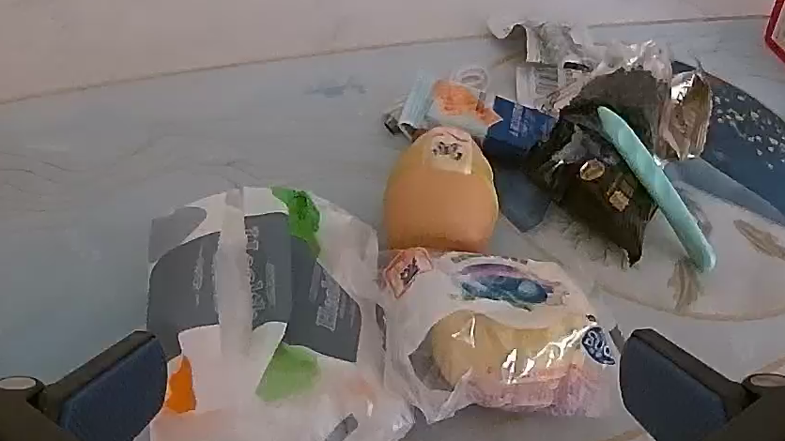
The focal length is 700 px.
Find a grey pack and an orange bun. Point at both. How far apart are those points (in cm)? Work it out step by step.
Grey pack: at (262, 324), depth ≈ 23.0 cm
Orange bun: at (437, 191), depth ≈ 28.6 cm
Difference across the image ≈ 7.5 cm
Depth difference = 28.6 - 23.0 = 5.6 cm
Straight-line distance = √(difference across the image² + depth difference²) = √(7.5² + 5.6²) = 9.4 cm
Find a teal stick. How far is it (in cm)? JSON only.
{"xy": [661, 178], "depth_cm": 32.7}
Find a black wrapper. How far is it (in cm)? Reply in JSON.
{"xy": [594, 174], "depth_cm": 32.7}
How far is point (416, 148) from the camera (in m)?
0.301
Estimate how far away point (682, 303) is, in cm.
30.5
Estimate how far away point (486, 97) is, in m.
0.386
